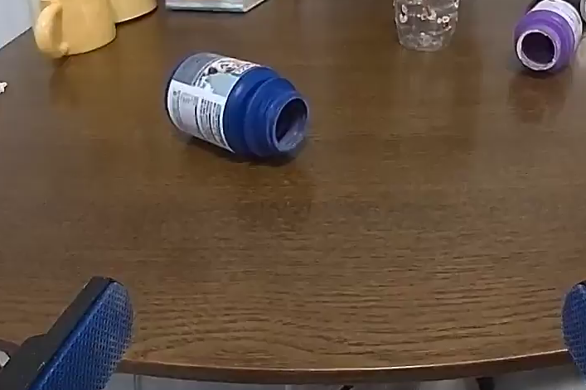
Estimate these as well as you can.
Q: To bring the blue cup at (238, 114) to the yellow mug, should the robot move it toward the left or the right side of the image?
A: left
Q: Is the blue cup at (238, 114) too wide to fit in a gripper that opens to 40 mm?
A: Yes.
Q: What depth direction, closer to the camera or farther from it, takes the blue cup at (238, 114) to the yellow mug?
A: farther
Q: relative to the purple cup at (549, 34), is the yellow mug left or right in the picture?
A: left
